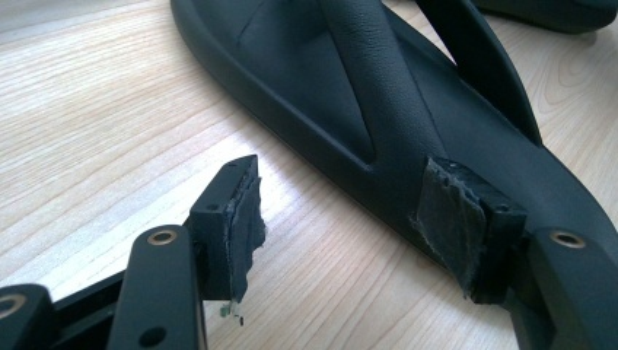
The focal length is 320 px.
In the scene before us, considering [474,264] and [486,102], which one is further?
[486,102]

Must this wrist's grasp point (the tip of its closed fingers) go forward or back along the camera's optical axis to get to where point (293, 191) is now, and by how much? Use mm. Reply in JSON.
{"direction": "forward", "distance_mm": 40}

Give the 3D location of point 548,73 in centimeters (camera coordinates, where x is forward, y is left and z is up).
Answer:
(24.4, -18.7, 7.9)

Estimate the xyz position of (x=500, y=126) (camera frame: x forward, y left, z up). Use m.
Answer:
(0.172, -0.105, 0.027)

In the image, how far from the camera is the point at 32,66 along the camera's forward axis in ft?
0.478

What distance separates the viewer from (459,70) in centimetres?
17.7

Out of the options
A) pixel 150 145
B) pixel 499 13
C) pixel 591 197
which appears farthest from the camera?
pixel 499 13

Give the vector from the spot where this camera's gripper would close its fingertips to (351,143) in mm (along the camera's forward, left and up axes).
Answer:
(26, -9, 16)

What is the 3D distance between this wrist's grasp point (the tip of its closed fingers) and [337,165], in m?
0.030

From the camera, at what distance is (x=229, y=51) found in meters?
0.151

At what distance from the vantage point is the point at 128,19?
170mm

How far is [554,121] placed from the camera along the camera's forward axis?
22.2 centimetres

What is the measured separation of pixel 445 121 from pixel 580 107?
0.502ft

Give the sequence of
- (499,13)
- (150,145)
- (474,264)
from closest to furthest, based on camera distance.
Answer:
(474,264)
(150,145)
(499,13)

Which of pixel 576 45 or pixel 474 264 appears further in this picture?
pixel 576 45

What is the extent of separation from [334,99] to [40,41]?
14.5cm

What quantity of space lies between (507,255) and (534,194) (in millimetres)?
110

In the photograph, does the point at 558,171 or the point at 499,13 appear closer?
the point at 558,171

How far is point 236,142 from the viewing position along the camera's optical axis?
155mm

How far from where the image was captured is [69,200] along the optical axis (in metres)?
0.126

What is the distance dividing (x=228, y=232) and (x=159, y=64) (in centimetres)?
12.9

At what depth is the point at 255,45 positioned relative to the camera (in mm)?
158

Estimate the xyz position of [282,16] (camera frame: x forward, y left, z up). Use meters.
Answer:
(0.173, 0.015, 0.087)

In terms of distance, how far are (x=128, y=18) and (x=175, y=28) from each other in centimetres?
2.4

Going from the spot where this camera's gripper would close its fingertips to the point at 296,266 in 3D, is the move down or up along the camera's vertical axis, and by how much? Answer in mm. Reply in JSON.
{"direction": "down", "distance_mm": 37}

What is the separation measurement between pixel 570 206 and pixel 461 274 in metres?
0.125

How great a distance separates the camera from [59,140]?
135 mm
